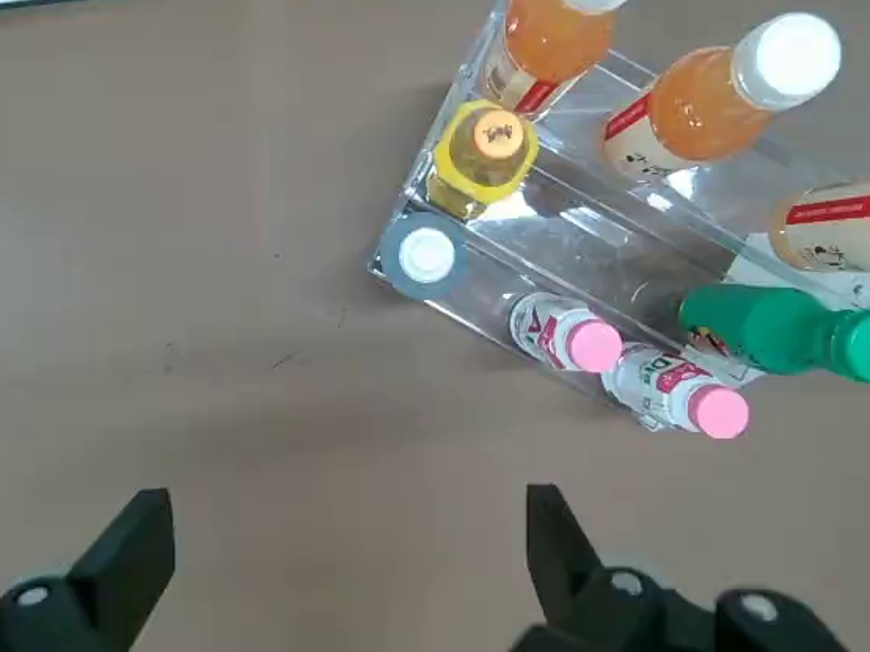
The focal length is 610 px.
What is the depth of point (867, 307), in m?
0.442
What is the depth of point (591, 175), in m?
0.480
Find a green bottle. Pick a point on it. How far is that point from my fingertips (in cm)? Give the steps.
Where the fingertips would meet: pixel (355, 490), depth ≈ 15.6 cm
Green bottle: pixel (779, 330), depth ≈ 42.3 cm
Forward = object depth − fingertip depth = 42.3 − 15.6 = 26.7 cm
Right of the fingertips ≈ 28.3 cm
Down from the fingertips ≈ -1.7 cm
Total distance = √(forward² + right² + down²) = √(26.7² + 28.3² + (-1.7)²) = 38.9 cm
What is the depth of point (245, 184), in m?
0.657
